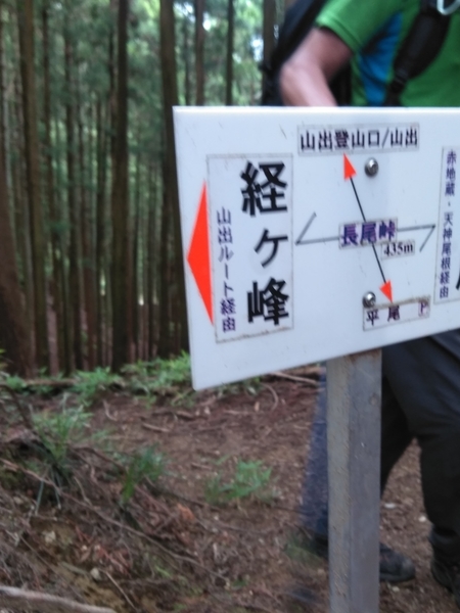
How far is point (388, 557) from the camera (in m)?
1.552
